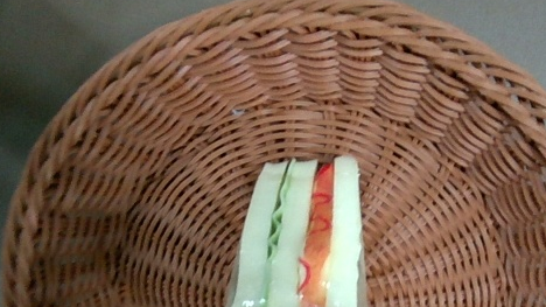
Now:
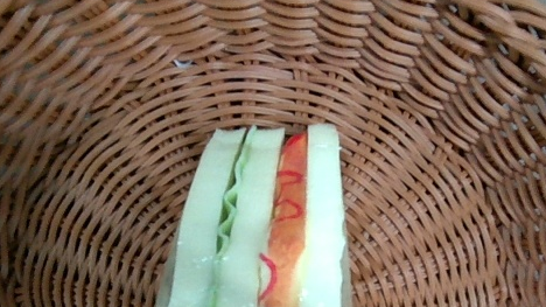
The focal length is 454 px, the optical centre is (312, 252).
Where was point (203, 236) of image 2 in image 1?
[258, 246]
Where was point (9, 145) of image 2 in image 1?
[116, 181]
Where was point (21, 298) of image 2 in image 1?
[124, 294]
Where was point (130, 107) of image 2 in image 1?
[200, 147]
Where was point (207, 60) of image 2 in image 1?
[256, 108]
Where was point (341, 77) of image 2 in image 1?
[361, 114]
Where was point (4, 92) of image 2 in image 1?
[114, 146]
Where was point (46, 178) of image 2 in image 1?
[140, 202]
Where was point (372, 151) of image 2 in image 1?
[388, 172]
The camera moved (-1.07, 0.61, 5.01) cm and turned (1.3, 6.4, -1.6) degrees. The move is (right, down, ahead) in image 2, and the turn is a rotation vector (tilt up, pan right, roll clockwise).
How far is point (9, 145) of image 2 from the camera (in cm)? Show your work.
Same point in image 1: (116, 181)
Lens distortion: small
Corrected for the turn = (116, 181) rotated by (-1.3, -6.4, 1.6) degrees = (55, 181)
Parallax in x = 55 - 9 = 46 px
Pixels from centre = 55 - 312 = -257 px
Depth = (focal length * move right - pixels from centre * move ahead) / parallax = (454 * (-1.07) - (-257) * 5.01) / 46 = (-485.78 - (-1287.57)) / 46 = 801.79 / 46 = 17.4 cm
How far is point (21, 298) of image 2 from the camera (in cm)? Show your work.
Same point in image 1: (124, 294)
Lens distortion: small
Corrected for the turn = (124, 294) rotated by (-1.3, -6.4, 1.6) degrees = (60, 301)
Parallax in x = 60 - 21 = 39 px
Pixels from centre = 60 - 312 = -252 px
Depth = (focal length * move right - pixels from centre * move ahead) / parallax = (454 * (-1.07) - (-252) * 5.01) / 39 = (-485.78 - (-1262.52)) / 39 = 776.74 / 39 = 19.9 cm
